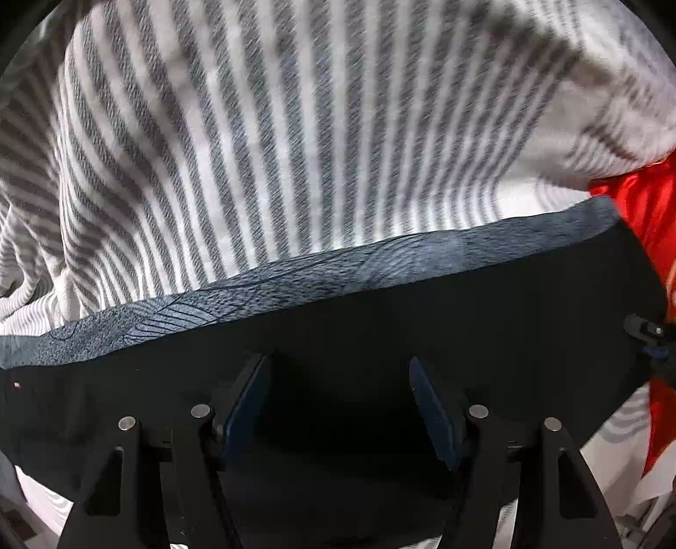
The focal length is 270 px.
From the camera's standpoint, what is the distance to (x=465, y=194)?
0.563 feet

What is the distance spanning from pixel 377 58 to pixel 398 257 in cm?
11.6

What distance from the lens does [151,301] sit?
15.4 cm

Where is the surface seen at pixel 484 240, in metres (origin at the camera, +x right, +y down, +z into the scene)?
(0.103, -0.025, 0.168)

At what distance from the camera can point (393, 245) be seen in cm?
16.6

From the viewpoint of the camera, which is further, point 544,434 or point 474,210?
point 474,210

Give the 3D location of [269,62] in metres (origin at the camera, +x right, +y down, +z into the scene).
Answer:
(-0.031, -0.097, 0.091)

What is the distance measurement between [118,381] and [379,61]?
0.844 feet

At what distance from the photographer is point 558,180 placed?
0.587ft

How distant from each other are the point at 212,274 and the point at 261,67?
0.121 m

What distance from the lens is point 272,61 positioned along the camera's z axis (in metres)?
0.090

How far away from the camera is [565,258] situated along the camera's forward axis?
0.164 meters

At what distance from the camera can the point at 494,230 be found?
6.72 inches

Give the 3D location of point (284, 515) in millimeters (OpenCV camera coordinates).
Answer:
(-31, 139, 106)

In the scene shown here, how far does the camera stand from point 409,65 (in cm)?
10.2

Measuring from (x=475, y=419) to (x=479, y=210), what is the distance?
0.500 feet

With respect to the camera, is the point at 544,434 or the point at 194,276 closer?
the point at 544,434

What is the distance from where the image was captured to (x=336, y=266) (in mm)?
161

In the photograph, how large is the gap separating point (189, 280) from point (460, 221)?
186 millimetres

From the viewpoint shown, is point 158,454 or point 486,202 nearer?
point 158,454

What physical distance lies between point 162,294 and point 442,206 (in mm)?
200
